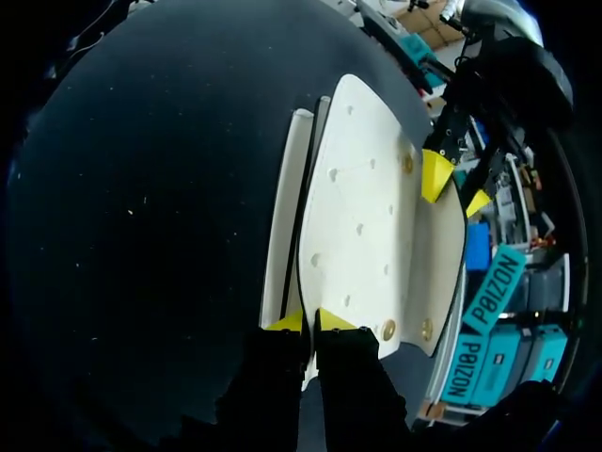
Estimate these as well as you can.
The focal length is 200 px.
Which lies at a shorter distance from the camera: pixel x=400, y=387 or pixel x=283, y=201? Tell me briefly.
Pixel x=283, y=201, by the look of it.
Which is more close to camera, pixel x=413, y=124 or pixel x=302, y=273? Tell me briefly.
I'd say pixel x=302, y=273.
What's the depth to pixel x=329, y=168? Tell me briefly.
Pixel x=329, y=168 sits about 4.8 inches away.
What's the range from the camera to pixel x=292, y=260? Tell me briefly.
Pixel x=292, y=260 sits about 5.0 inches away.
camera to pixel x=287, y=175 distance pls
Tell me briefly.
Looks like 5.2 inches.
Can you measure pixel x=287, y=175 to pixel x=283, y=201? Tell me briefly.
I'd say 0.7 inches.
